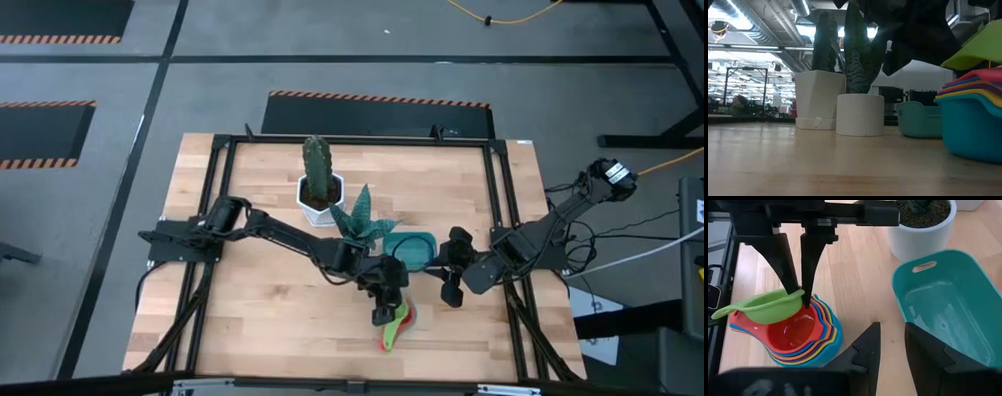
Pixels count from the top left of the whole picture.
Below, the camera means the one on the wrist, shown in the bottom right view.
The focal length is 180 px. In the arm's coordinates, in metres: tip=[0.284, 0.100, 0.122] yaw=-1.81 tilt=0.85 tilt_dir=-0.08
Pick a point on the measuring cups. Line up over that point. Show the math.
Measuring cups: pixel (797, 335)
Going straight down, the gripper lands at: (903, 358)
Offset right in the image ≈ -0.120 m
Offset up in the image ≈ 0.021 m
Image right, in the arm's axes = (cos(yaw), sin(yaw)) = (cos(-1.81), sin(-1.81)) = (-0.237, -0.972)
Image up, in the arm's axes = (-sin(yaw), cos(yaw)) = (0.972, -0.237)
Move = offset right · image right + offset up · image up = -0.120 · (-0.237, -0.972) + 0.021 · (0.972, -0.237) = (0.049, 0.112) m
Target = tip + move = (0.284, 0.100) + (0.049, 0.112) = (0.333, 0.212) m
Distance to move = √(0.049² + 0.112²) = 0.122 m
Lined up before moving (within 0.02 m)? 0.122 ≥ 0.02, so no
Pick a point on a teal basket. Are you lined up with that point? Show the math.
Teal basket: pixel (960, 309)
Going straight down, the gripper lands at: (903, 358)
Offset right in the image ≈ 0.080 m
Offset up in the image ≈ 0.063 m
Image right, in the arm's axes = (cos(yaw), sin(yaw)) = (cos(-1.81), sin(-1.81)) = (-0.237, -0.972)
Image up, in the arm's axes = (-sin(yaw), cos(yaw)) = (0.972, -0.237)
Move = offset right · image right + offset up · image up = 0.080 · (-0.237, -0.972) + 0.063 · (0.972, -0.237) = (0.042, -0.093) m
Target = tip + move = (0.284, 0.100) + (0.042, -0.093) = (0.326, 0.007) m
Distance to move = √(0.042² + (-0.093)²) = 0.102 m
Lined up (within 0.02 m)? 0.102 ≥ 0.02, so no
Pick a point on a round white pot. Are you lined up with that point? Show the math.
Round white pot: pixel (922, 221)
Going straight down, the gripper lands at: (903, 358)
Offset right in the image ≈ 0.039 m
Offset up in the image ≈ 0.162 m
Image right, in the arm's axes = (cos(yaw), sin(yaw)) = (cos(-1.81), sin(-1.81)) = (-0.237, -0.972)
Image up, in the arm's axes = (-sin(yaw), cos(yaw)) = (0.972, -0.237)
Move = offset right · image right + offset up · image up = 0.039 · (-0.237, -0.972) + 0.162 · (0.972, -0.237) = (0.148, -0.076) m
Target = tip + move = (0.284, 0.100) + (0.148, -0.076) = (0.432, 0.024) m
Distance to move = √(0.148² + (-0.076)²) = 0.166 m
Lined up (within 0.02 m)? 0.166 ≥ 0.02, so no
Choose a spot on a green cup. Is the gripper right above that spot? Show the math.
Green cup: pixel (764, 306)
Going straight down, the gripper lands at: (903, 358)
Offset right in the image ≈ -0.104 m
Offset up in the image ≈ 0.025 m
Image right, in the arm's axes = (cos(yaw), sin(yaw)) = (cos(-1.81), sin(-1.81)) = (-0.237, -0.972)
Image up, in the arm's axes = (-sin(yaw), cos(yaw)) = (0.972, -0.237)
Move = offset right · image right + offset up · image up = -0.104 · (-0.237, -0.972) + 0.025 · (0.972, -0.237) = (0.049, 0.095) m
Target = tip + move = (0.284, 0.100) + (0.049, 0.095) = (0.333, 0.195) m
Distance to move = √(0.049² + 0.095²) = 0.107 m
Lined up (within 0.02 m)? 0.107 ≥ 0.02, so no
